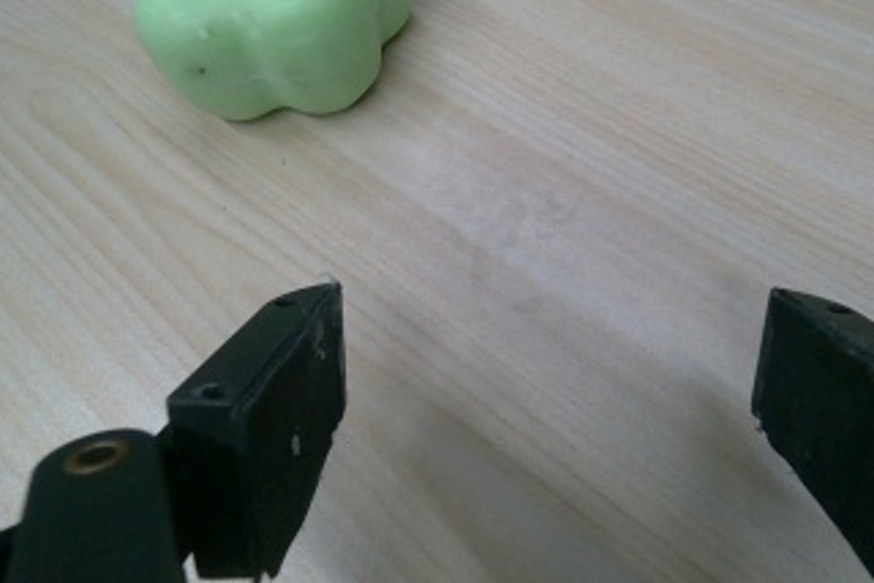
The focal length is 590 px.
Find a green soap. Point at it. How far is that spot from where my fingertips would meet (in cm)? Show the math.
Where the fingertips would meet: pixel (538, 309), depth ≈ 11.2 cm
Green soap: pixel (265, 23), depth ≈ 12.3 cm
Ahead = object depth − fingertip depth = 12.3 − 11.2 = 1.1 cm
Right of the fingertips ≈ -5.6 cm
Down from the fingertips ≈ -5.9 cm
Total distance = √(ahead² + right² + down²) = √(1.1² + (-5.6)² + (-5.9)²) = 8.2 cm
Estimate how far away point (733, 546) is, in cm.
10.4
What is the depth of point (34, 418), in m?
0.13
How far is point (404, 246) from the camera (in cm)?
13.4
